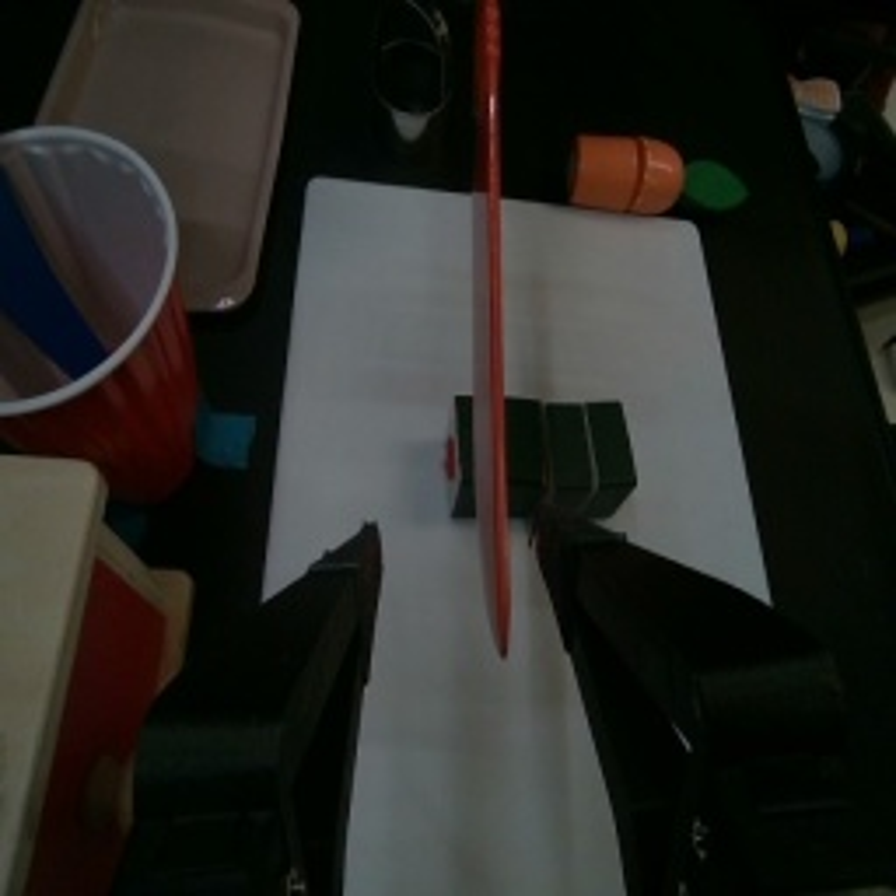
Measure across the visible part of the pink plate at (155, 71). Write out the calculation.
True size ≈ 16.6 cm
Opposite edges: (36, 122), (278, 162)
Apparent size = √((278 − 36)² + (162 − 122)²) = 245 px
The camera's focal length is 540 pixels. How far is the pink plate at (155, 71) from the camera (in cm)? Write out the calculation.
Distance from the camera = focal length × true size / apparent size = 540 × 16.6 / 245 = 36.6 cm
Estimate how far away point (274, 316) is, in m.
0.351
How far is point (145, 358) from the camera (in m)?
0.226
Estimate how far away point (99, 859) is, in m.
0.204
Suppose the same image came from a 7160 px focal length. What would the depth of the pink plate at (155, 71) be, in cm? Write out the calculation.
Distance from the camera = focal length × true size / apparent size = 7160 × 16.6 / 245 = 485.1 cm
